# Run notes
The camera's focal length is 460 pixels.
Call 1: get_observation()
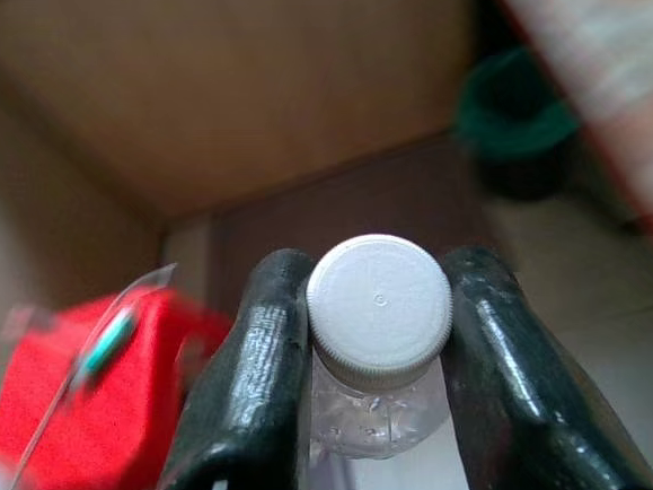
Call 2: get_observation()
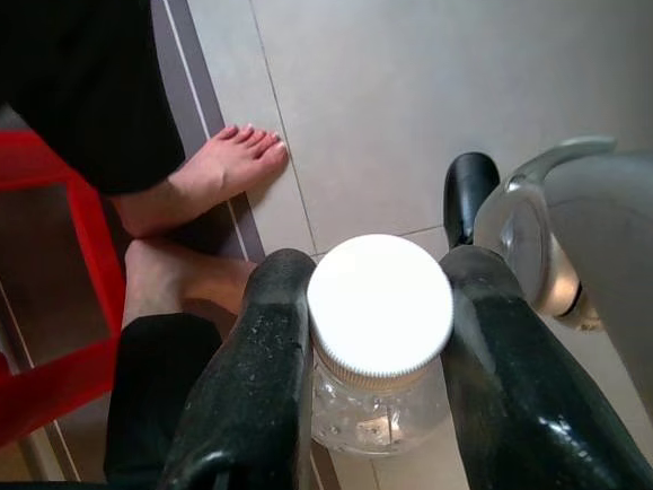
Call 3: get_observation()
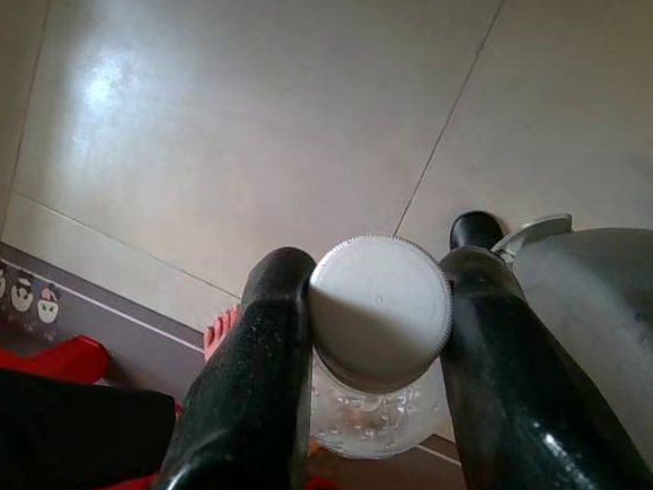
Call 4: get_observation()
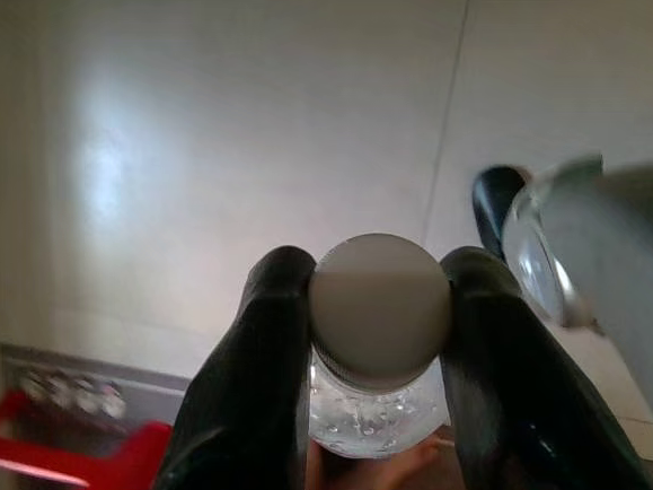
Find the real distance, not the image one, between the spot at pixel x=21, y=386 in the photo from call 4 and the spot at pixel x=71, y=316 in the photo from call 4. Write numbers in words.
eight inches
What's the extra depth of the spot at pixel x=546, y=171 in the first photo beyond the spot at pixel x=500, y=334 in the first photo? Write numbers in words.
thirty-six inches
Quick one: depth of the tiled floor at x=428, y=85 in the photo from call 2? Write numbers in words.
twenty-four inches
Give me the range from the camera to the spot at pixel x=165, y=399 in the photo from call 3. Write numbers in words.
twenty-two inches
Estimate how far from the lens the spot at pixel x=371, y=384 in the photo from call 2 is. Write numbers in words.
three inches
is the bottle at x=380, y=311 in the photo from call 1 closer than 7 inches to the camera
yes
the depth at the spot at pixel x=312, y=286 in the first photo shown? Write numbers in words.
three inches
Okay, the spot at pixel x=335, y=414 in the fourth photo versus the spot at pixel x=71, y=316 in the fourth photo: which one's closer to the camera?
the spot at pixel x=335, y=414 in the fourth photo
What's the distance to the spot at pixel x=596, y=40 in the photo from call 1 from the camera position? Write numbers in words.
twelve inches
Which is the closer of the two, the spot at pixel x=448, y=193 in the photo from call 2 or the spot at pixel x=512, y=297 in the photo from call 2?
the spot at pixel x=512, y=297 in the photo from call 2
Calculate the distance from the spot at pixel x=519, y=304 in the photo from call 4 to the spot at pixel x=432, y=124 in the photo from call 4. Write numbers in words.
twenty-two inches
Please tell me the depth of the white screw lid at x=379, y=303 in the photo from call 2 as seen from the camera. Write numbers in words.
three inches
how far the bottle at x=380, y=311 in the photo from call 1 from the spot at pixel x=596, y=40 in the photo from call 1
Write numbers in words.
twelve inches
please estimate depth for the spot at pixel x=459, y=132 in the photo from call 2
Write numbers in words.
twenty-four inches
